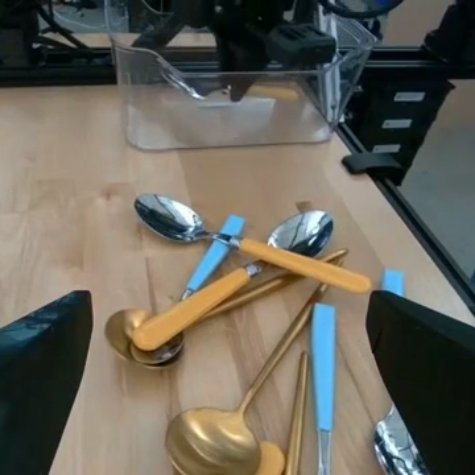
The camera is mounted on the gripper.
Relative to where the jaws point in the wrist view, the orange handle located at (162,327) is 8.5 centimeters down.
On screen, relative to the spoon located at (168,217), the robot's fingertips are lower.
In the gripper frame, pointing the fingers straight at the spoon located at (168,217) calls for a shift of 2.7 centimeters to the left and 4.6 centimeters down.
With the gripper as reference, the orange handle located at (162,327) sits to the left.
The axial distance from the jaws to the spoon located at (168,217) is 24.2 centimeters.
